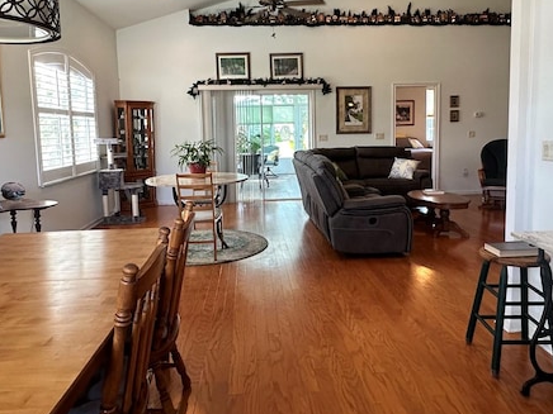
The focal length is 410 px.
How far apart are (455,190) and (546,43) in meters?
5.67

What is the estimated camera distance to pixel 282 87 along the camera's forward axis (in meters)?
6.87

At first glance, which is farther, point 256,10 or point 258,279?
point 256,10

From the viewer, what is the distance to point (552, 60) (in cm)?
213

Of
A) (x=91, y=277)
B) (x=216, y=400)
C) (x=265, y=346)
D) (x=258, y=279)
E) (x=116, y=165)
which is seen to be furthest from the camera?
(x=116, y=165)

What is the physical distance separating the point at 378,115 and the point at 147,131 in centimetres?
400

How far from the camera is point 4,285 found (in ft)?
5.11

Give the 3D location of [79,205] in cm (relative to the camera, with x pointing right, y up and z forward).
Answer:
(-253, 3, 534)

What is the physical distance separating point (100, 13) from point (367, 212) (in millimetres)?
4759

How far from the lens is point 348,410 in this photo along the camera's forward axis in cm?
198

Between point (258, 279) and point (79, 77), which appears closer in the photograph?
point (258, 279)

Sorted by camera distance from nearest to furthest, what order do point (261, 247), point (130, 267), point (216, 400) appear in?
point (130, 267)
point (216, 400)
point (261, 247)

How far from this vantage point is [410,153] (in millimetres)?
7031

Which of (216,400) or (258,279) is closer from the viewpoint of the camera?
(216,400)

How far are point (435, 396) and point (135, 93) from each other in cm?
647

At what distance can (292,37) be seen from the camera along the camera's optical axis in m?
6.84

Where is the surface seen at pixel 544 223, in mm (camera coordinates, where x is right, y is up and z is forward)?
(1516, -88, 2314)

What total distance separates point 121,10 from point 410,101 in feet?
23.5

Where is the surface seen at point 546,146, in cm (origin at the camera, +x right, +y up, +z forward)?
(150, 34, 224)

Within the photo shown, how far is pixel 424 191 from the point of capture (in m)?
5.34

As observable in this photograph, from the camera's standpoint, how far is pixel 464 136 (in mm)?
7316

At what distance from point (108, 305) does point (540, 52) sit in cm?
248

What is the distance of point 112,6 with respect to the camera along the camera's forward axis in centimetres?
556
